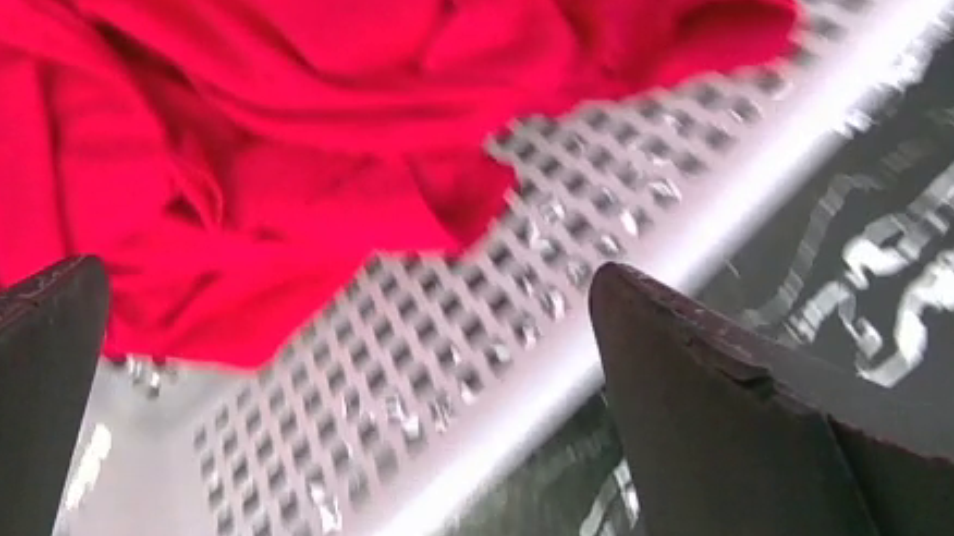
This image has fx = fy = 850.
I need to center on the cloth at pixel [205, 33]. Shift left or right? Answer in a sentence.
In this image, the cloth at pixel [205, 33] sits on the gripper's left.
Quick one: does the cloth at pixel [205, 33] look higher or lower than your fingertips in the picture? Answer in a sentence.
In the picture, the cloth at pixel [205, 33] appears higher than the fingertips.
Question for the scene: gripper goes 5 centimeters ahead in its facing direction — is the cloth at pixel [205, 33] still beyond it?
Yes
